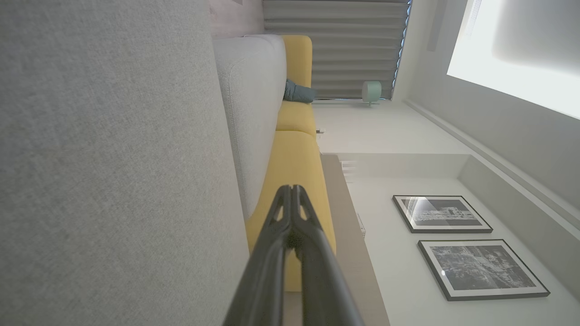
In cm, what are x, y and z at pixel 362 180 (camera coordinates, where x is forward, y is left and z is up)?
(220.0, -72.4, -8.0)

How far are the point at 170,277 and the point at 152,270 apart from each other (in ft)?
0.099

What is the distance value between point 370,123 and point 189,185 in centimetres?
285.3

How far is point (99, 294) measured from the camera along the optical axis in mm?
143

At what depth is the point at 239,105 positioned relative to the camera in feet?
1.998

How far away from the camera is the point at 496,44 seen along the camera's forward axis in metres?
2.024

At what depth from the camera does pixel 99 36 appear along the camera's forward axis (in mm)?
138

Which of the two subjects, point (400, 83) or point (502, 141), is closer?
point (502, 141)

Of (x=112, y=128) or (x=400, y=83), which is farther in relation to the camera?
(x=400, y=83)

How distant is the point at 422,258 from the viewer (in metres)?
1.433

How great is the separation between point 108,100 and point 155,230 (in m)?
0.113

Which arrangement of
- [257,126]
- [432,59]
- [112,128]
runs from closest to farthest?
[112,128] → [257,126] → [432,59]

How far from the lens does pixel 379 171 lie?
220.3cm

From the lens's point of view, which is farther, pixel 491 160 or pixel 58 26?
pixel 491 160

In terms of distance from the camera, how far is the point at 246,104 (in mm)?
648

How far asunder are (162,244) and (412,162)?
235.4 centimetres

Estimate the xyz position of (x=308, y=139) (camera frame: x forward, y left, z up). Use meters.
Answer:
(1.645, -0.137, 0.247)

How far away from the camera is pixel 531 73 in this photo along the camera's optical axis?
170.7 cm

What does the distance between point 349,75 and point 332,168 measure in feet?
7.819

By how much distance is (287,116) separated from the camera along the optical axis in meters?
1.968

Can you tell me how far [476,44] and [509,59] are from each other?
0.504m

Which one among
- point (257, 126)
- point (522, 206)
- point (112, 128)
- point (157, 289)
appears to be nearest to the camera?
point (112, 128)

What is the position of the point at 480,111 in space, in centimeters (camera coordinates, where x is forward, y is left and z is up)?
(227.0, -201.4, 65.0)
